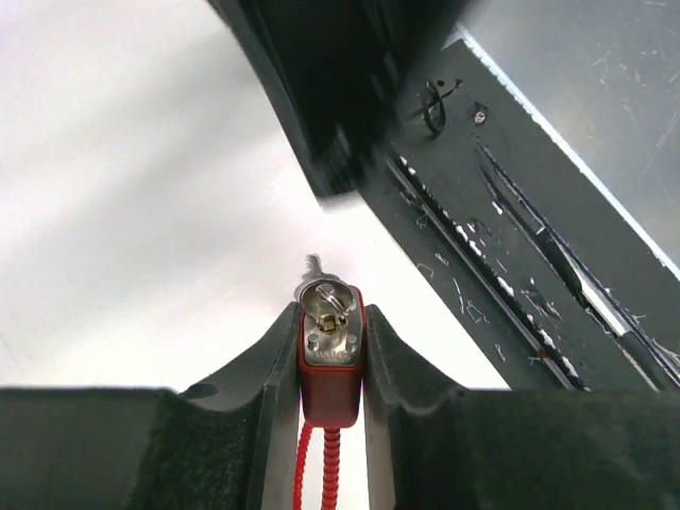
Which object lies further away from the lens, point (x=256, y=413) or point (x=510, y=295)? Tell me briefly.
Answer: Probably point (x=510, y=295).
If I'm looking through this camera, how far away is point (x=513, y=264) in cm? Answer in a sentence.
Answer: The depth is 30.0 cm.
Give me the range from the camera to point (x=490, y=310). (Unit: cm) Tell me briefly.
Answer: 30.6 cm from the camera.
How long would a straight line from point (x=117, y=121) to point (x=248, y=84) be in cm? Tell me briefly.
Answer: roughly 9.7 cm
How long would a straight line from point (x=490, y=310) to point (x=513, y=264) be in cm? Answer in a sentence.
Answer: It comes to 3.8 cm.
